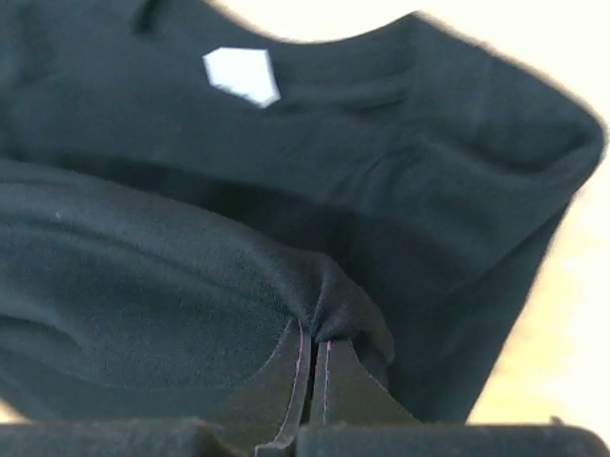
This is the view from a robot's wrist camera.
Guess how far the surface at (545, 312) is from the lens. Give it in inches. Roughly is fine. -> Approx. 8 inches.
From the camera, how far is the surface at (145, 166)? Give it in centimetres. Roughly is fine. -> Approx. 27 centimetres.
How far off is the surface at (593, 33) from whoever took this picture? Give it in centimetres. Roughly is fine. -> Approx. 19 centimetres.
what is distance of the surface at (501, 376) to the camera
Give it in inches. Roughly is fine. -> Approx. 9 inches.
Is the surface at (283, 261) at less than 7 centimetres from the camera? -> No.
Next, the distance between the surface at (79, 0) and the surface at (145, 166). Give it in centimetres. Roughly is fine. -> Approx. 9 centimetres.
